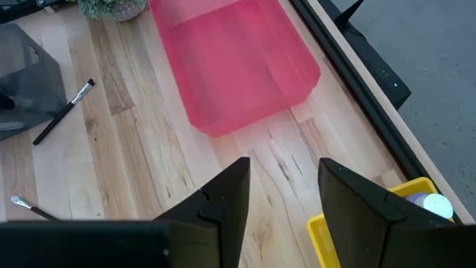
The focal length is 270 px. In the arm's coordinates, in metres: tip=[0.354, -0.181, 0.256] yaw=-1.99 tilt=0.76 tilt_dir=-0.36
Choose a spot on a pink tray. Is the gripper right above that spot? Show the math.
Pink tray: at (235, 58)
Going straight down, the gripper lands at: (279, 215)
Gap right in the picture ≈ -0.069 m
Gap up in the picture ≈ 0.252 m
Picture right, in the arm's axes = (cos(yaw), sin(yaw)) = (cos(-1.99), sin(-1.99)) = (-0.407, -0.913)
Picture up, in the arm's axes = (-sin(yaw), cos(yaw)) = (0.913, -0.407)
Move = gap right · picture right + gap up · picture up = -0.069 · (-0.407, -0.913) + 0.252 · (0.913, -0.407) = (0.258, -0.040) m
New position = tip + move = (0.354, -0.181) + (0.258, -0.040) = (0.612, -0.221) m
Distance to move = √(0.258² + (-0.040)²) = 0.261 m
Lined up (within 0.02 m)? 0.261 ≥ 0.02, so no
